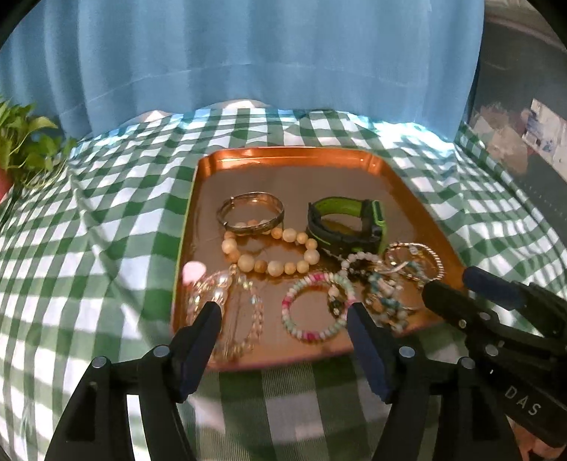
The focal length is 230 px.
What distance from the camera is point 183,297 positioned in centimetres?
14.8

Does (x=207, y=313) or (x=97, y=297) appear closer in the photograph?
(x=207, y=313)

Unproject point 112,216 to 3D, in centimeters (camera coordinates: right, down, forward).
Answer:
(-19.2, -1.9, 20.6)

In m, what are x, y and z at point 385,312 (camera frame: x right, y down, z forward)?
(0.075, 0.059, 0.149)

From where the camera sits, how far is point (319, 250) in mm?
190

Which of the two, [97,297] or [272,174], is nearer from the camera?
[97,297]

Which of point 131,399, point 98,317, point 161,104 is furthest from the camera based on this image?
point 161,104

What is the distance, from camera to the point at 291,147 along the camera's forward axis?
29.1 cm

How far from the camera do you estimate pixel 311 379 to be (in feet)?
0.396

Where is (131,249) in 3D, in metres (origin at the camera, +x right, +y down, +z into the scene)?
(-0.137, 0.015, 0.174)

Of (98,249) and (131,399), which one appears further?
(98,249)

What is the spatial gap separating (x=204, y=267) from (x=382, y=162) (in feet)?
0.881

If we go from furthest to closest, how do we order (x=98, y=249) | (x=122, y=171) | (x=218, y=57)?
(x=218, y=57)
(x=122, y=171)
(x=98, y=249)

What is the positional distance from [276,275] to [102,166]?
1.182ft

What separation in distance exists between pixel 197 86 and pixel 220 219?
1.099 ft

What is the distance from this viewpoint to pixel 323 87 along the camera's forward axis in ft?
1.196

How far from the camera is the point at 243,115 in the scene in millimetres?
426

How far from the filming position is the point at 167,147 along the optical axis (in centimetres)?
32.1

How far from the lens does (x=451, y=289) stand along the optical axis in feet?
0.343

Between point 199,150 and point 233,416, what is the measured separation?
0.319m

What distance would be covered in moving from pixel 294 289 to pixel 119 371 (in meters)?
0.126

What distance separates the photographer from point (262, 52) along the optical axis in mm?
336

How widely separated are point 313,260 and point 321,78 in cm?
35.2
